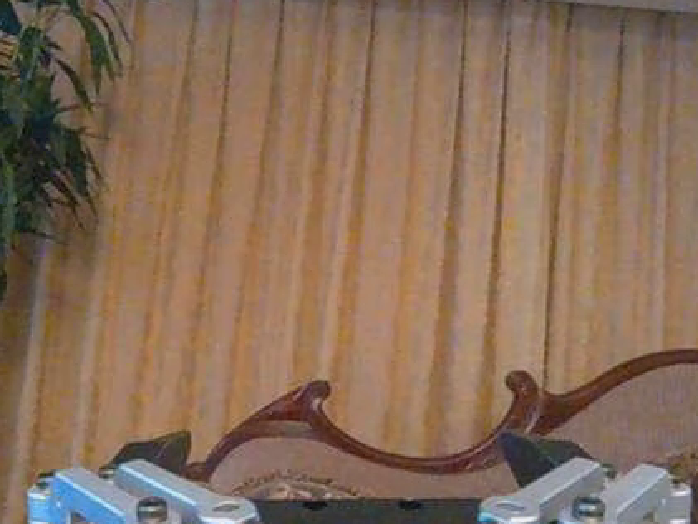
Input: Could you estimate how far the point at (148, 38) is from the camera? Roughly is fine.
Output: around 245 centimeters
Input: I want to know how far the point at (309, 398) is from the camera. Roughly is fine.
Output: around 179 centimeters
Input: Depth of the point at (213, 342) from the viewer? Roughly is fine.
Output: around 234 centimeters
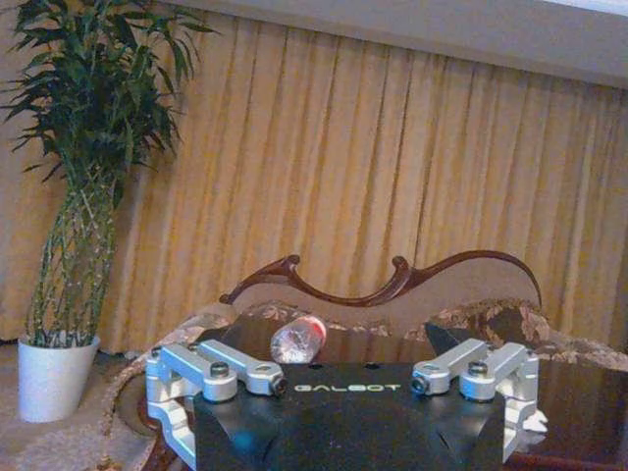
Input: Could you estimate how far the point at (613, 172) is from the camera? Roughly is fine.
Output: around 267 centimeters
Input: I want to know how far the point at (590, 205) is from the camera. Roughly is fine.
Output: around 265 centimeters
Input: Depth of the point at (329, 287) from the viewer? Roughly is fine.
Output: around 255 centimeters
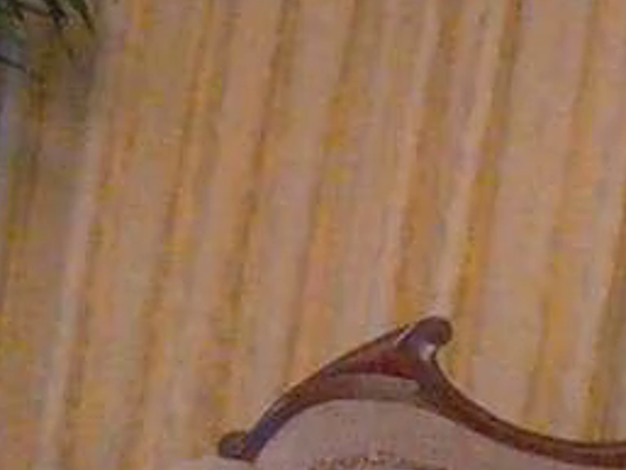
Input: Could you estimate how far the point at (79, 271) is from the camera? Roughly is fine.
Output: around 233 centimeters
Input: I want to know how far the point at (127, 69) is from the camera. Roughly is fine.
Output: around 234 centimeters
Input: Depth of the point at (18, 147) from the viewer? Roughly is fine.
Output: around 235 centimeters
